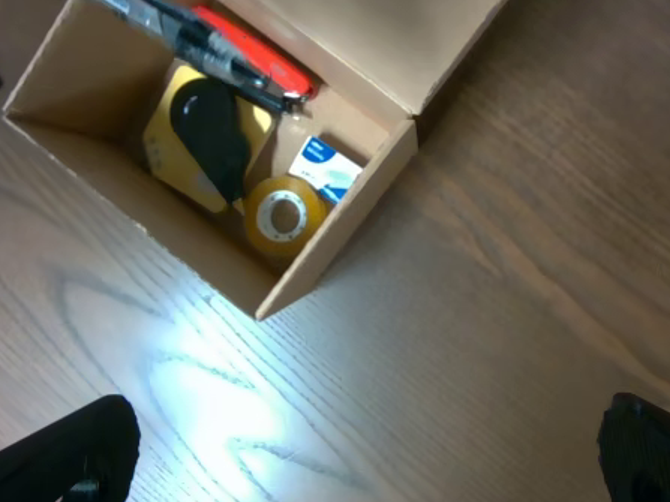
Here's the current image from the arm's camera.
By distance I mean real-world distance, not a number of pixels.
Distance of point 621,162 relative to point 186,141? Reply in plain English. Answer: They're about 29.2cm apart.
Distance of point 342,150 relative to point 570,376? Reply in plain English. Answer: My estimate is 22.2cm.
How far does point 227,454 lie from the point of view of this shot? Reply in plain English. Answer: Point 227,454 sits about 37.6cm away.
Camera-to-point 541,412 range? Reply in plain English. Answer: The camera is 32.9cm from point 541,412.
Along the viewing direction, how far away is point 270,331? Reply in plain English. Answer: 36.4cm or so.
